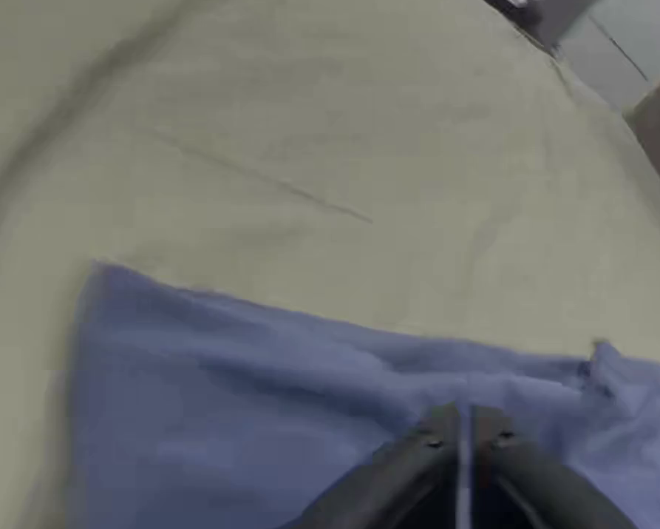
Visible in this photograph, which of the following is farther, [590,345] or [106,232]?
[590,345]

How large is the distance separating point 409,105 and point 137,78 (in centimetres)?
22.3

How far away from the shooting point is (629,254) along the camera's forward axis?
0.447 metres

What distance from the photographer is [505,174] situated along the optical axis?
366mm

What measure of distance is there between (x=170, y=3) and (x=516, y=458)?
319 millimetres

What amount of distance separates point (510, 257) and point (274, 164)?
7.41 inches

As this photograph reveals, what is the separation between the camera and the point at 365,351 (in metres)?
0.183

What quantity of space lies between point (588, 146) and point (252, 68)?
0.589m

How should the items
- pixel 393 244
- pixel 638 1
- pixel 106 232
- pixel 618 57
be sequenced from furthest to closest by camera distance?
pixel 618 57, pixel 638 1, pixel 393 244, pixel 106 232

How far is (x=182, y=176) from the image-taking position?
7.74 inches

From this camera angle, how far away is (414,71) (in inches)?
15.08

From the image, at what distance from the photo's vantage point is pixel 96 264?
15.6 centimetres

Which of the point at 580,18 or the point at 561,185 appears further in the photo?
the point at 580,18

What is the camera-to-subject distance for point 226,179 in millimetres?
209

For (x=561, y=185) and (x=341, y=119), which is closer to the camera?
(x=341, y=119)

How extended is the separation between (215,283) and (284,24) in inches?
9.22

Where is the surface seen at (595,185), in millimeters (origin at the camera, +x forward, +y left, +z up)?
(509, -374, 113)

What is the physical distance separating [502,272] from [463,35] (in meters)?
0.439

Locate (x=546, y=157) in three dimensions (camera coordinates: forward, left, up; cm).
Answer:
(45.5, -26.1, 13.2)

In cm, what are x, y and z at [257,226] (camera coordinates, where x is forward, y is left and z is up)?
(20.5, 3.5, 1.8)

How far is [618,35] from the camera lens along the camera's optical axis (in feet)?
7.474

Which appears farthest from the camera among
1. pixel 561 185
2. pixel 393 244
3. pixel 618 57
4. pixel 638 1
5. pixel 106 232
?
pixel 618 57

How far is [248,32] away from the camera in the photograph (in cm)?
27.9
